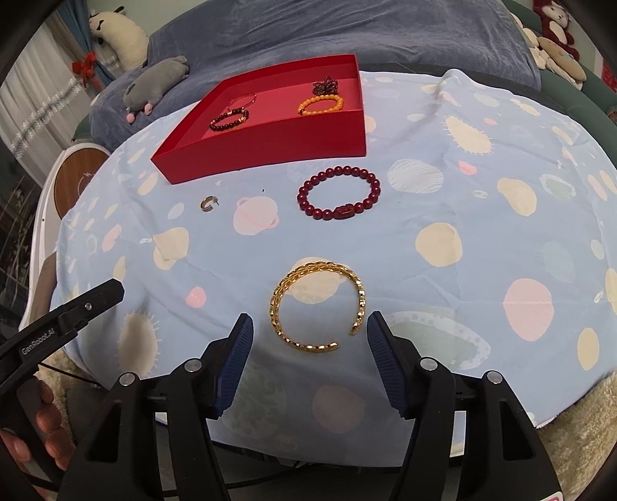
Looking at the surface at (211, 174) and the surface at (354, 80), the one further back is the surface at (354, 80).
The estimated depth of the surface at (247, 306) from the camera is 15.5 centimetres.
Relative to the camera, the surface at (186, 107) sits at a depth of 44.8 centimetres.
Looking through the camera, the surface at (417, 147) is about 19.2 centimetres away.
